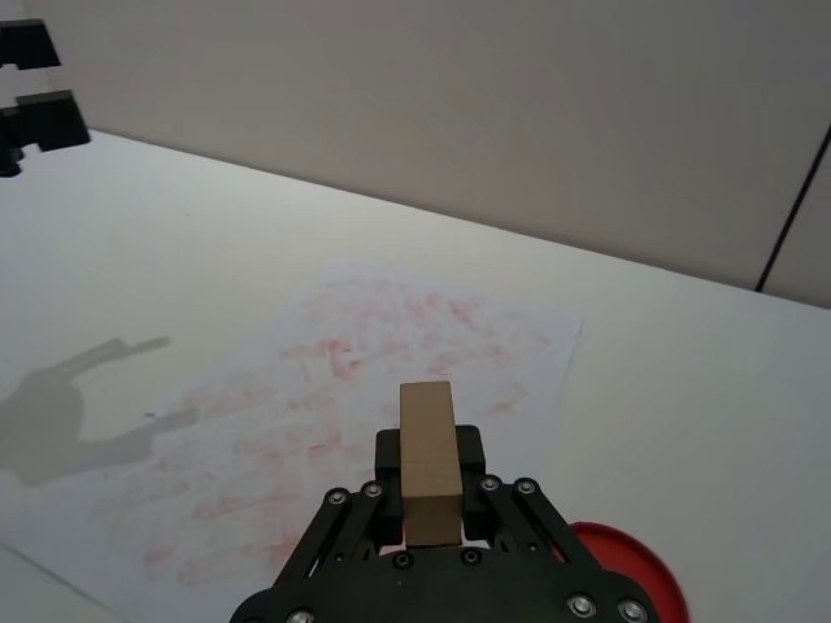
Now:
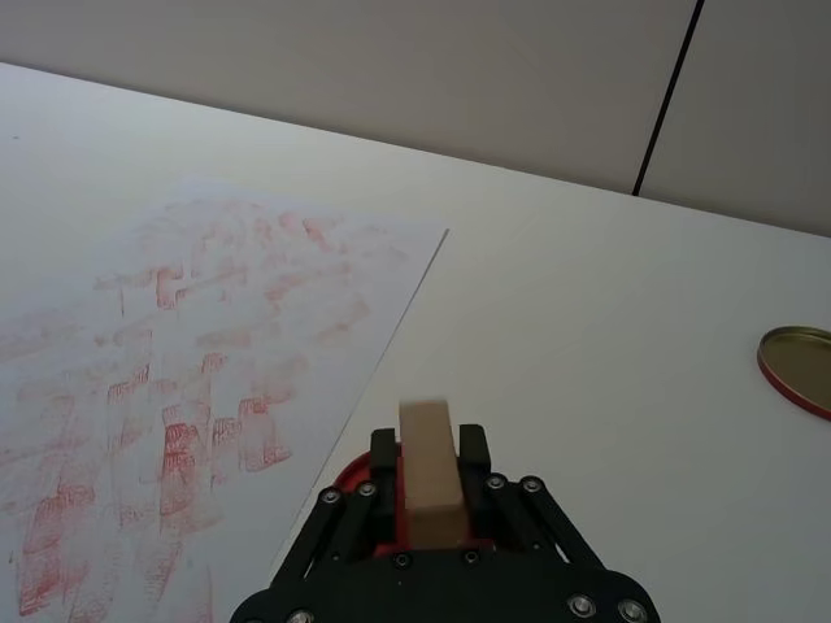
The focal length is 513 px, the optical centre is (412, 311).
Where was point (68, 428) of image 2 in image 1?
[280, 483]
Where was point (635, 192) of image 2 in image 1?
[758, 289]
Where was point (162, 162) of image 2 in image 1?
[317, 243]
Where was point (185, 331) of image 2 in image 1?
[363, 401]
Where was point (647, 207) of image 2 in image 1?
[768, 303]
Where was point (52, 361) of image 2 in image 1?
[256, 420]
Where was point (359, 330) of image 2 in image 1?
[518, 410]
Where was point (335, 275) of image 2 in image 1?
[488, 356]
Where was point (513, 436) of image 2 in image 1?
[682, 524]
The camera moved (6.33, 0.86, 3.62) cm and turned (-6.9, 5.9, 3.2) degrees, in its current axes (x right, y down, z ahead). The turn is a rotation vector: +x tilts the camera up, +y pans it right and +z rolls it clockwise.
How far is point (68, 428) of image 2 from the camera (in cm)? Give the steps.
Match in image 1: (280, 483)
Lens distortion: small
Corrected for the turn = (280, 483) rotated by (6.9, -5.9, -3.2) degrees = (236, 429)
Shift in x = 236 - 68 = 168 px
Pixels from centre = 236 - 412 = -176 px
Depth = (focal length × move right - pixels from centre × move ahead) / shift = (513 × 6.33 - (-176) × 3.62) / 168 = (3247.29 - (-637.12)) / 168 = 3884.41 / 168 = 23.1 cm
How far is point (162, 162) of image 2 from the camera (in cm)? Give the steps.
Match in image 1: (317, 243)
Lens distortion: small
Corrected for the turn = (317, 243) rotated by (6.9, -5.9, -3.2) degrees = (252, 183)
Shift in x = 252 - 162 = 90 px
Pixels from centre = 252 - 412 = -160 px
Depth = (focal length × move right - pixels from centre × move ahead) / shift = (513 × 6.33 - (-160) × 3.62) / 90 = (3247.29 - (-579.2)) / 90 = 3826.49 / 90 = 42.5 cm
